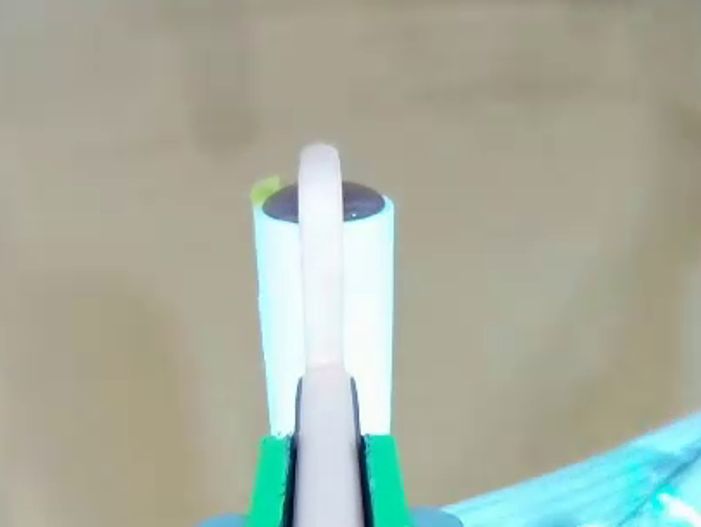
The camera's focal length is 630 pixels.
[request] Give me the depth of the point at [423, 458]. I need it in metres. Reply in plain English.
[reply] Relative to the camera, the point at [423, 458] sits at a depth of 0.568 m.
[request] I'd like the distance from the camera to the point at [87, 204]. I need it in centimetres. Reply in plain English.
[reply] The point at [87, 204] appears at a camera distance of 43.8 cm.
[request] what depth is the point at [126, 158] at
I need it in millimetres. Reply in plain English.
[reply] In this image, the depth of the point at [126, 158] is roughly 443 mm.
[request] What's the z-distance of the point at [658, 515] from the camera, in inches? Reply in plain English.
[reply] In this image, the depth of the point at [658, 515] is roughly 32.0 in.
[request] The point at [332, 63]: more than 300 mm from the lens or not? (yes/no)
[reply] yes
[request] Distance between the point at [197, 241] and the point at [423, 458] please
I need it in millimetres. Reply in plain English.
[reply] The straight-line distance between the point at [197, 241] and the point at [423, 458] is 292 mm.
